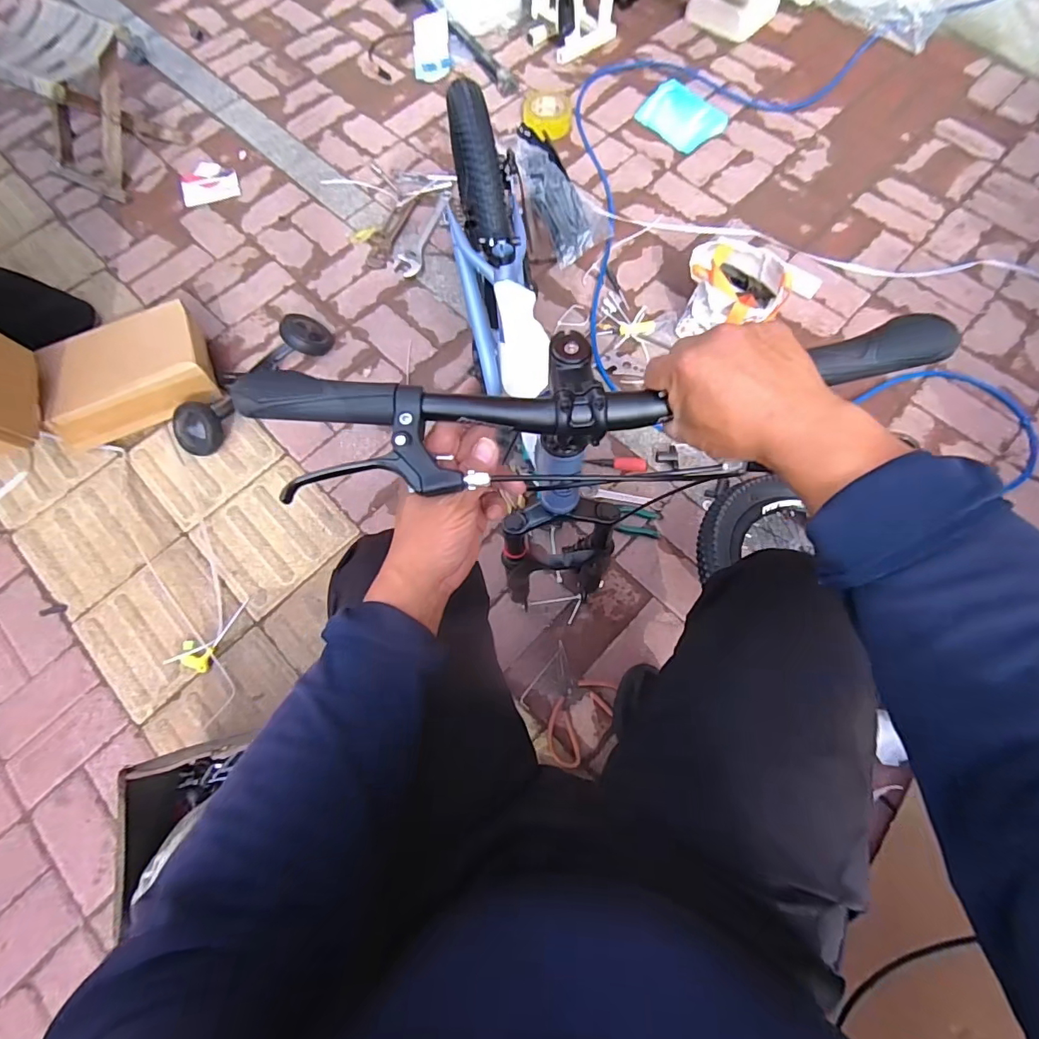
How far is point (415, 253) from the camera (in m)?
1.231
